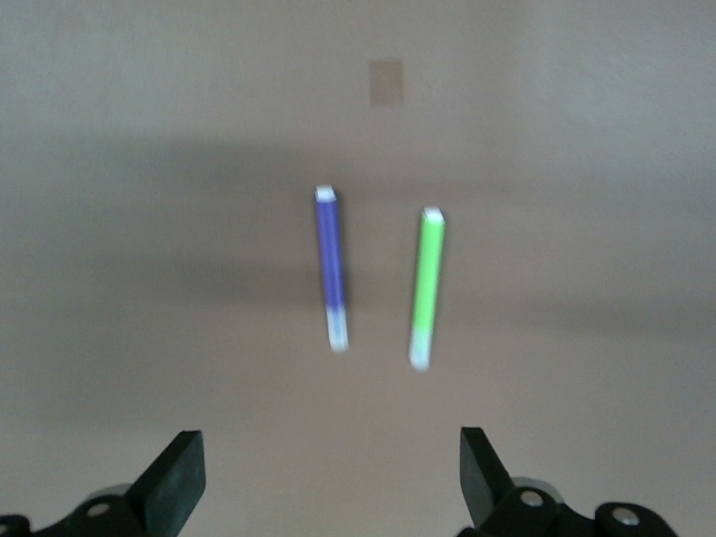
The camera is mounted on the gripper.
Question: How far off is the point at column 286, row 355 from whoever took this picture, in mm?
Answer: The depth is 382 mm.

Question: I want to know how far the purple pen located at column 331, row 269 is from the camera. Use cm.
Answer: I'd say 34.6 cm.

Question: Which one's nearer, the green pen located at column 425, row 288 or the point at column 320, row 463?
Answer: The green pen located at column 425, row 288 is closer.

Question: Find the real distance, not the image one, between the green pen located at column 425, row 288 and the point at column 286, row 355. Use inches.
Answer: Looks like 5.3 in.

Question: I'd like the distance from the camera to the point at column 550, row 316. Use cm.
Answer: The point at column 550, row 316 sits about 35.7 cm away.

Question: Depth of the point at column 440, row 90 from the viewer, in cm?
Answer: Roughly 30.5 cm.

